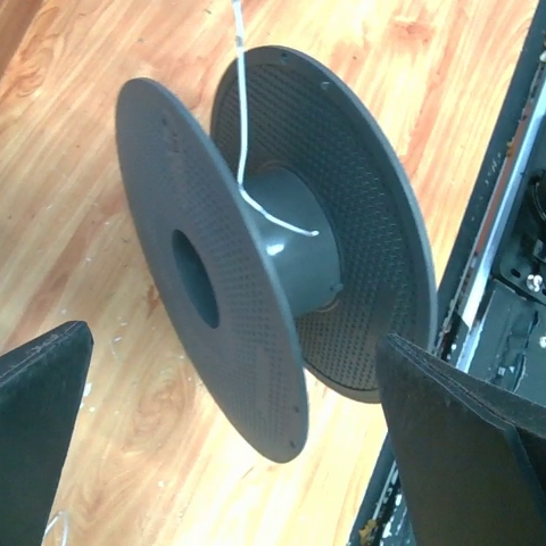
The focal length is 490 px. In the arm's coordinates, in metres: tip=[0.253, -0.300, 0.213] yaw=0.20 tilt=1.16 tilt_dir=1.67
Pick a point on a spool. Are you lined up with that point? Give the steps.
Spool: at (283, 300)
Where the gripper would land, going straight down: (166, 380)
Error right in the picture ~ 0.018 m
Error up in the picture ~ 0.015 m
Picture right, in the arm's axes = (cos(yaw), sin(yaw)) = (cos(0.20), sin(0.20)) = (0.980, 0.199)
Picture up, in the arm's axes = (-sin(yaw), cos(yaw)) = (-0.199, 0.980)
Move = error right * picture right + error up * picture up = 0.018 * (0.980, 0.199) + 0.015 * (-0.199, 0.980) = (0.015, 0.018) m
New position = tip + move = (0.253, -0.300) + (0.015, 0.018) = (0.268, -0.282) m
Length of the move = sqrt(0.015**2 + 0.018**2) = 0.023 m
Lined up (within 0.02 m)? 0.023 >= 0.02, so no
